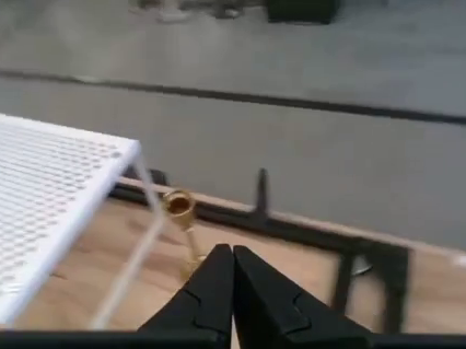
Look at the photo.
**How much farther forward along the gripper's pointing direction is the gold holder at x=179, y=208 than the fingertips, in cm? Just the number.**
22.7

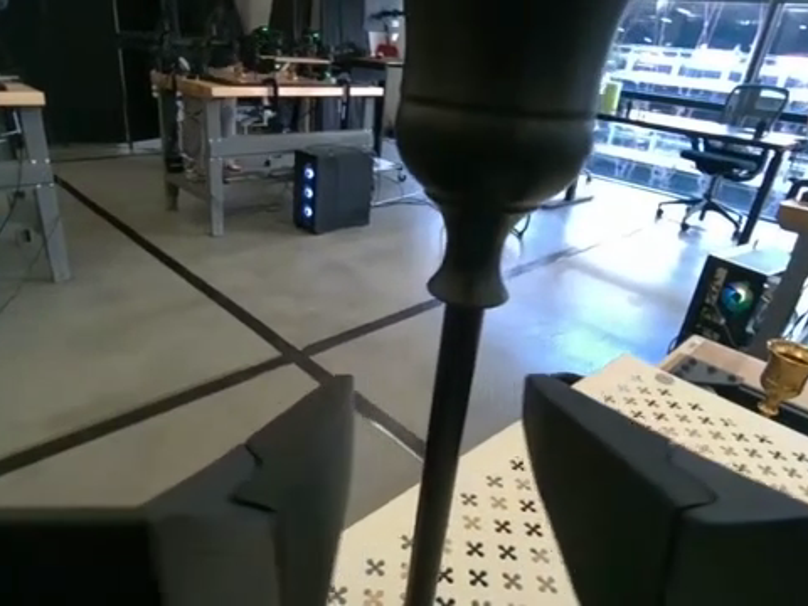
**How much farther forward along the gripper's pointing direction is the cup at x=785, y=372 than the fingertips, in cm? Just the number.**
21.8

